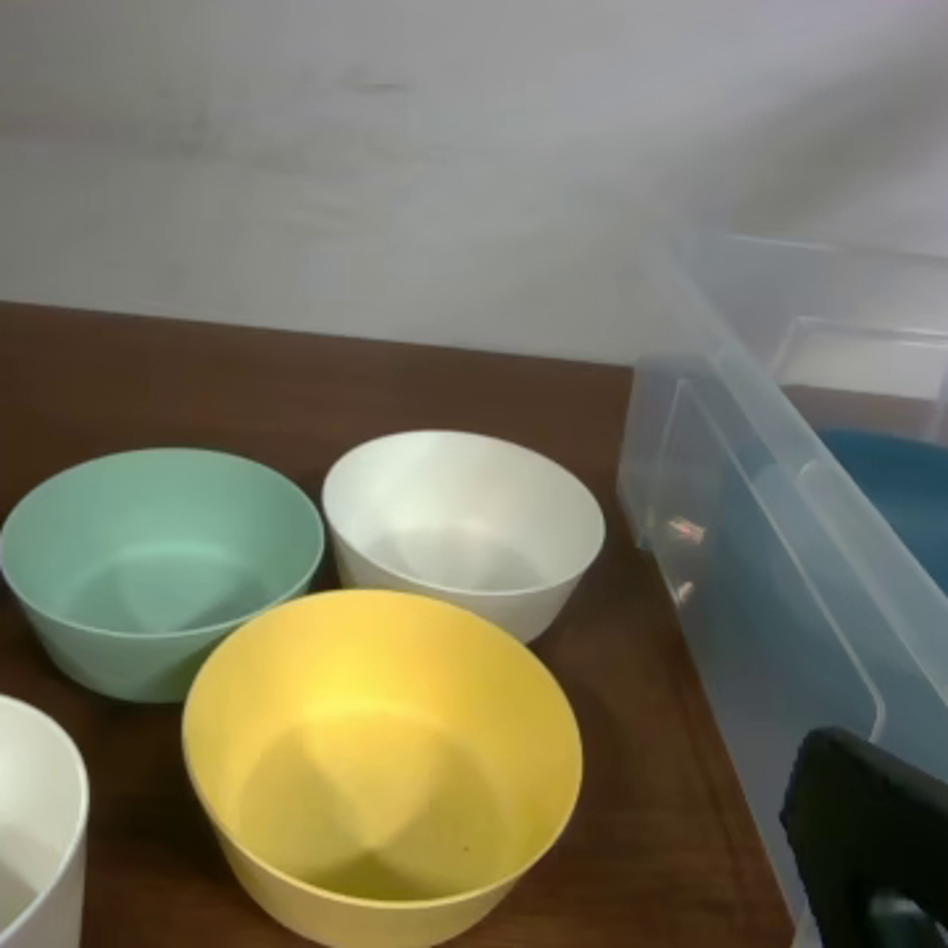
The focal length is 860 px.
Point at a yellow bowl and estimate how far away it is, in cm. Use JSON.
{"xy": [377, 720], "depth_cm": 30.7}
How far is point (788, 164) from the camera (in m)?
0.551
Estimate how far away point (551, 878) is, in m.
0.268
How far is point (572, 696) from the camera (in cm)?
33.6
